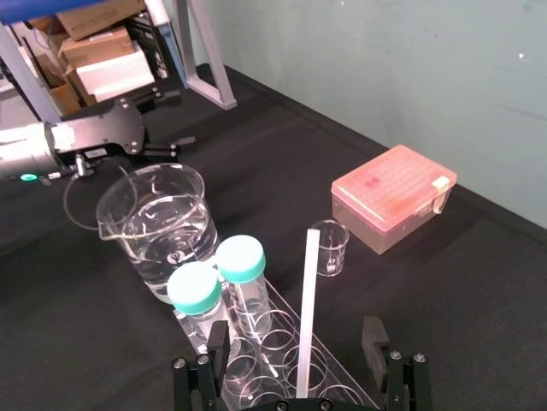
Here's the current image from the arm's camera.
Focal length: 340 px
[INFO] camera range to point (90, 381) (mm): 303
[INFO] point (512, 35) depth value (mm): 545
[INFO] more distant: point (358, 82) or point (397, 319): point (358, 82)
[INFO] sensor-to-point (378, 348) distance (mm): 156
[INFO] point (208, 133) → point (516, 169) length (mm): 591
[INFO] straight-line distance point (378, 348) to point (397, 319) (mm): 179
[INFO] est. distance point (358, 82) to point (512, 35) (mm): 361
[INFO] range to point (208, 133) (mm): 589
